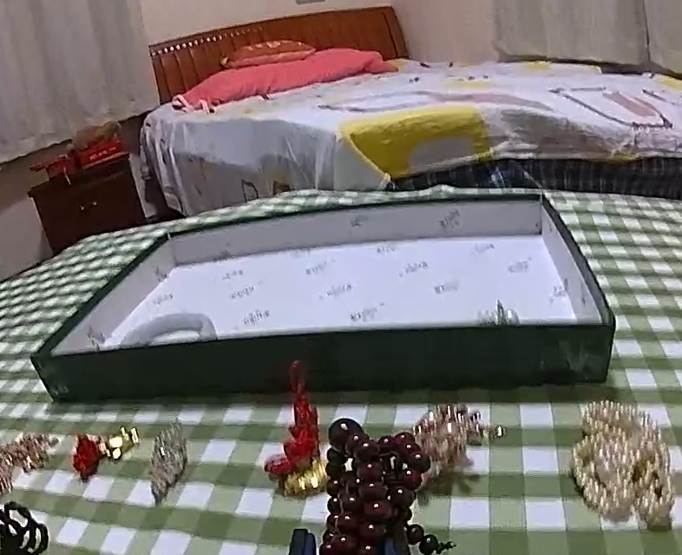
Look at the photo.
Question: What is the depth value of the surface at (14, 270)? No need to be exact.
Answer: About 2.4 m.

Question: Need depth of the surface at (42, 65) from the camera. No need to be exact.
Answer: About 2.1 m.

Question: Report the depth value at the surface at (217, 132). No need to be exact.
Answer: About 1.2 m.

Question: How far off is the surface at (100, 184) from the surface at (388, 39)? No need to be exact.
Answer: About 1.8 m.

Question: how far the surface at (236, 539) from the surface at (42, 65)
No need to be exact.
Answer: About 2.6 m.

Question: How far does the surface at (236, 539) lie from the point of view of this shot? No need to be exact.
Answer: About 0.2 m.

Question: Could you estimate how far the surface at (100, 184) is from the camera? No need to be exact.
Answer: About 2.1 m.

